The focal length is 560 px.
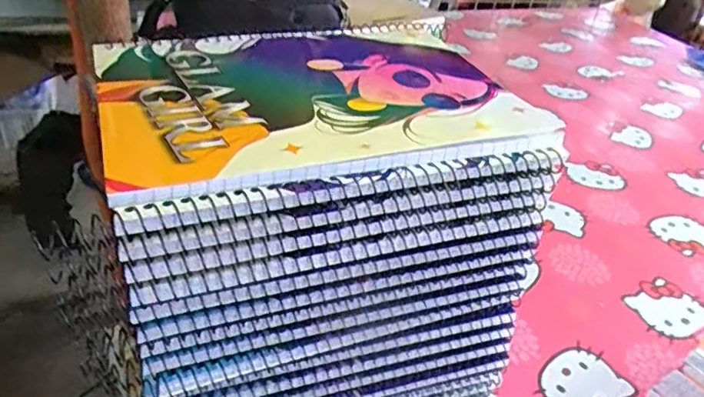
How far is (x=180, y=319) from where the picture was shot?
23.2cm

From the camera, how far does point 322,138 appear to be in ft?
0.781

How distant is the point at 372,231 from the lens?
243 millimetres

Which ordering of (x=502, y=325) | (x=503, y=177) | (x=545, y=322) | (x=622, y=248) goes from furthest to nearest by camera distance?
(x=622, y=248) > (x=545, y=322) > (x=502, y=325) > (x=503, y=177)

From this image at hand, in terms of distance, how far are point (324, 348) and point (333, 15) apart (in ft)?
2.410

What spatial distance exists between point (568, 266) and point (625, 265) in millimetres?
69

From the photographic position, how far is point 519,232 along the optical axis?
0.282 meters

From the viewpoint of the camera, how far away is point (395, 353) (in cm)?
29.9

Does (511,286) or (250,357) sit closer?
(250,357)

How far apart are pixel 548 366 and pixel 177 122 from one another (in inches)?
16.09

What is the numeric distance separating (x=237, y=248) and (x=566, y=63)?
111.9 cm

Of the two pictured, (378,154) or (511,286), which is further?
(511,286)

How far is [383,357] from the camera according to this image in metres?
0.297

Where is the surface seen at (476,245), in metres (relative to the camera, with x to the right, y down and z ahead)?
(0.060, 0.023, 0.275)

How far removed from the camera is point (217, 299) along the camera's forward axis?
0.760 feet

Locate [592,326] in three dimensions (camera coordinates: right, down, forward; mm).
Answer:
(235, 125, 553)

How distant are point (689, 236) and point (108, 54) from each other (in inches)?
26.79

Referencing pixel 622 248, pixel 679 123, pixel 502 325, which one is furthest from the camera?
pixel 679 123

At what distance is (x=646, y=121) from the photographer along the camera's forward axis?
0.976m

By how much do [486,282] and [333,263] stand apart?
95 millimetres

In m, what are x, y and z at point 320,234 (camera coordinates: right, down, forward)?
(-0.013, 0.015, 0.232)

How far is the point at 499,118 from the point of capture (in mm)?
268

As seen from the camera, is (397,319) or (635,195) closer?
(397,319)
